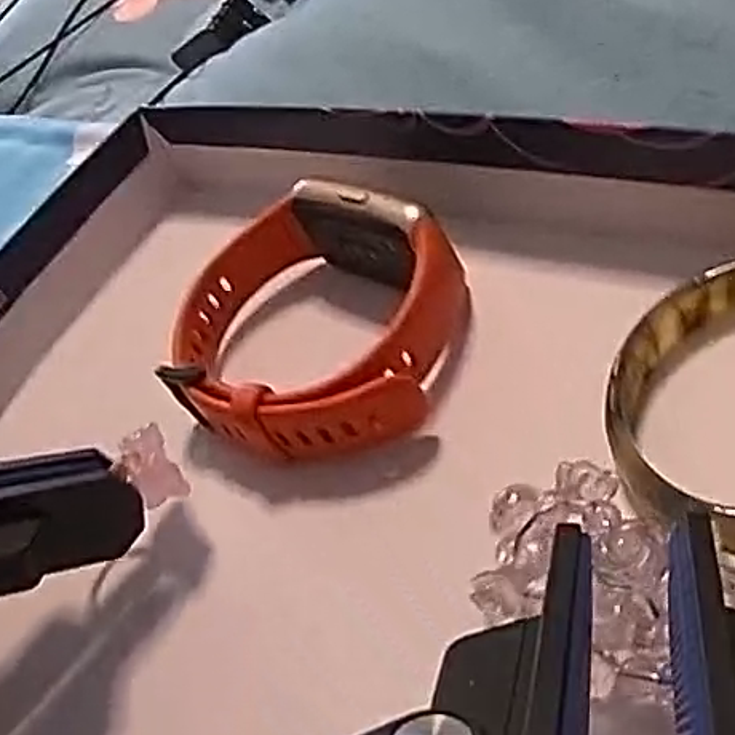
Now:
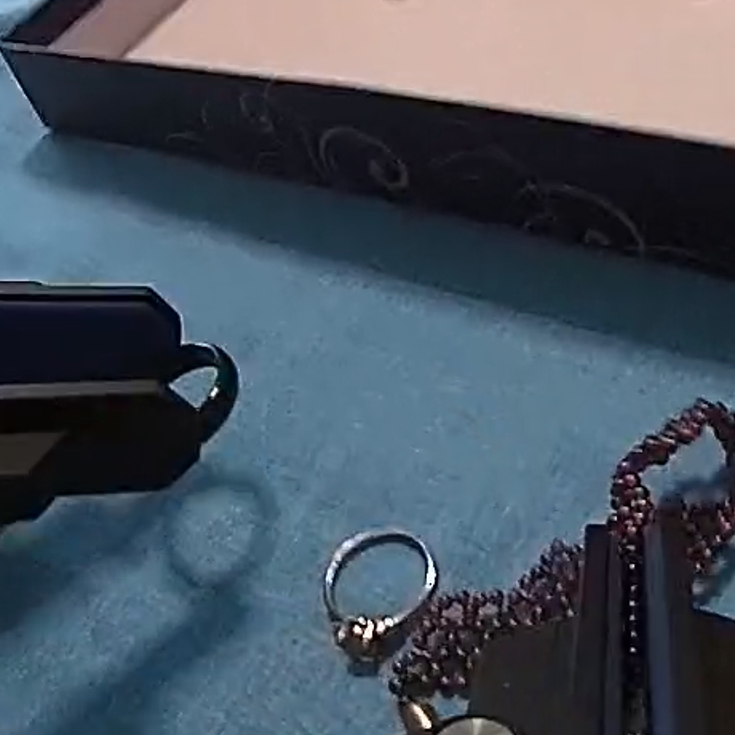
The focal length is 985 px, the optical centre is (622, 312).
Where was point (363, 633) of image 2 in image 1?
out of view
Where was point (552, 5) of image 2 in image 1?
[313, 661]
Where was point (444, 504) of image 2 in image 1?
out of view
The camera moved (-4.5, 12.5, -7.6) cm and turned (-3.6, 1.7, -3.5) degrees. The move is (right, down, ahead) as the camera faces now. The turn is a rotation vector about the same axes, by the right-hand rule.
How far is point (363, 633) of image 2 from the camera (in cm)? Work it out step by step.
In image 1: out of view, so can't triangulate
Depth by eye ≈ 13.6 cm
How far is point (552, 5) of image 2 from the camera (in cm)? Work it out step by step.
In image 1: (313, 661)
Lens distortion: too large to triangulate
Depth by eye ≈ 23.8 cm
